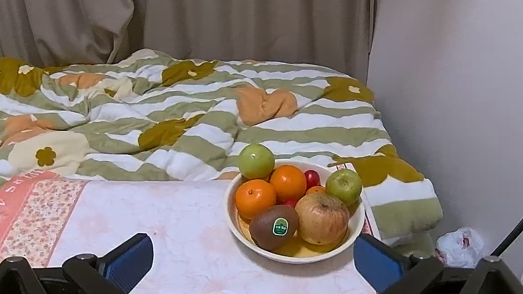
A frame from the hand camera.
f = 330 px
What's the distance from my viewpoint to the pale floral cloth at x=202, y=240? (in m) About 0.440m from the camera.
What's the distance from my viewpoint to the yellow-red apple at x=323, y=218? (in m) About 0.392m from the camera.
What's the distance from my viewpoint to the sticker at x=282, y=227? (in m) About 0.379m from the camera.
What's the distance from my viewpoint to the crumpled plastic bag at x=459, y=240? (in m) About 0.732m from the camera.
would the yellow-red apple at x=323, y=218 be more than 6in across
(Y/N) N.
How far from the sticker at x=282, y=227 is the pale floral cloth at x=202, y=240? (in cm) 12.4cm or so.
